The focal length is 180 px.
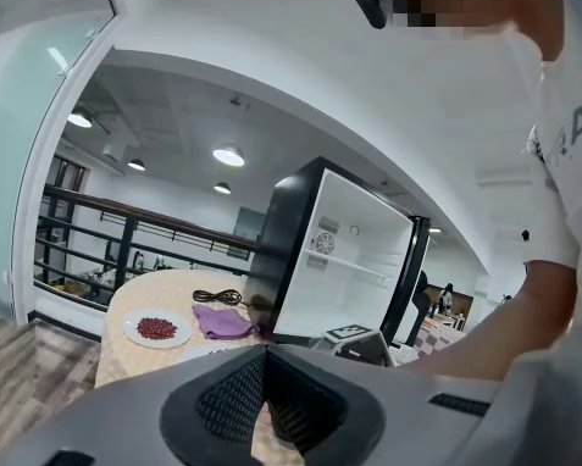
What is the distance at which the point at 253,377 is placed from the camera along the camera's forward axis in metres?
0.078

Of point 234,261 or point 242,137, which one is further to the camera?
point 234,261

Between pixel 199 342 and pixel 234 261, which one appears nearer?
pixel 199 342

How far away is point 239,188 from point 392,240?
5374mm

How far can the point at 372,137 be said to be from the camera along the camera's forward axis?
1.605 metres

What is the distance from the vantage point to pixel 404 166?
1.794 m

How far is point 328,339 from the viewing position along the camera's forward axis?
219mm

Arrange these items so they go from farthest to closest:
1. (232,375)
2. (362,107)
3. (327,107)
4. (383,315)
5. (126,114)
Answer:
(126,114) > (362,107) > (327,107) > (383,315) > (232,375)

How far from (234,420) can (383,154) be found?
6.637 ft

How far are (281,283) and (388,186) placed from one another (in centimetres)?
397.7

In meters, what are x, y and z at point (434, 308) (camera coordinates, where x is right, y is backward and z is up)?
(2.798, -2.947, -1.330)

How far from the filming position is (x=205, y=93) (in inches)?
93.99

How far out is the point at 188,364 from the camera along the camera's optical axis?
6.7 cm

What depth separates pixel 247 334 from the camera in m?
0.427

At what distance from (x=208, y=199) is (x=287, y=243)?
19.307 ft

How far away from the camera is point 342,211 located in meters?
0.670

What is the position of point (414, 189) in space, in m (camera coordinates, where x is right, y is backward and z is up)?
(1.450, -2.017, 0.532)

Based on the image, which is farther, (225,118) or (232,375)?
(225,118)

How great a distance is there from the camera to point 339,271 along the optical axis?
0.736 m

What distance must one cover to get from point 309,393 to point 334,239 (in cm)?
66.6

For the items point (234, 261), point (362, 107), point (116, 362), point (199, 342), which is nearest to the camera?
point (116, 362)

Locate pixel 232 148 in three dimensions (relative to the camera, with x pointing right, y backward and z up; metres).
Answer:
(-0.836, -2.570, 1.282)

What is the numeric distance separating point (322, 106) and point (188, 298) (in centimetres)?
162.7
